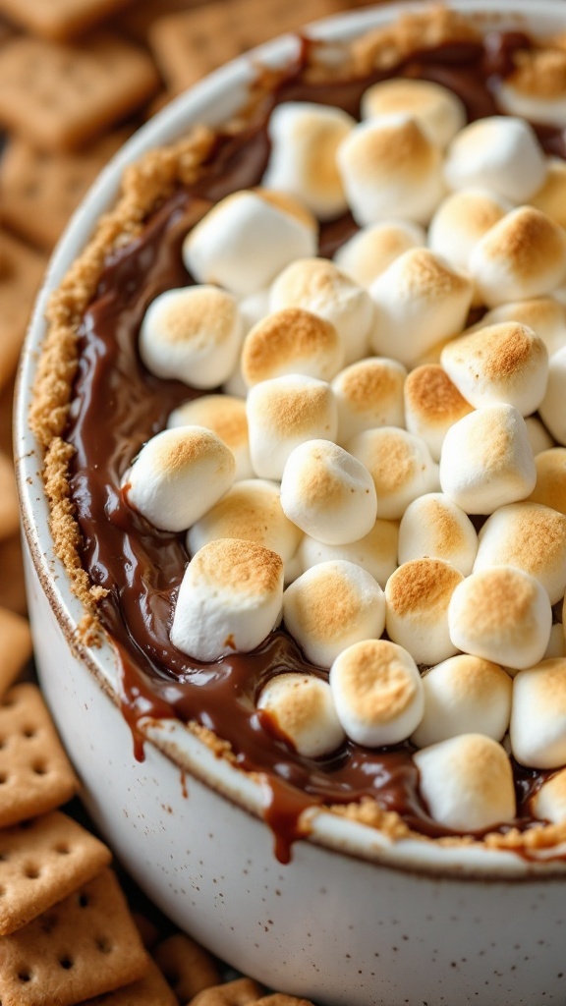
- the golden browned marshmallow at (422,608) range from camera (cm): 31.0
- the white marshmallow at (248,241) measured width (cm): 2.1
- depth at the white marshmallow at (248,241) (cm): 35.6
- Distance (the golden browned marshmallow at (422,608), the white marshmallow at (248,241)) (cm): 9.2
